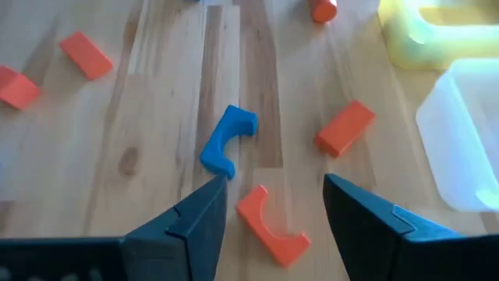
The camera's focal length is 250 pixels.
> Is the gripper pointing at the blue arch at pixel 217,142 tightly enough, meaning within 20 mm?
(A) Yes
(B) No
B
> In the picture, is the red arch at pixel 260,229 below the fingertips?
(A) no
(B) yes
B
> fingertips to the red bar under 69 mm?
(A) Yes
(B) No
B
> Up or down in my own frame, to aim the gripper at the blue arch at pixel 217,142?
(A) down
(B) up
A
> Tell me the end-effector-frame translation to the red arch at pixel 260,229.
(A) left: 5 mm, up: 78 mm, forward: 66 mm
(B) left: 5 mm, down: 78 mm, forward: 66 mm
B
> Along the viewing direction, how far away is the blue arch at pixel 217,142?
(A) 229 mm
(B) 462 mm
A
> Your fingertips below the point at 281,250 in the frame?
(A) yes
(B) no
B
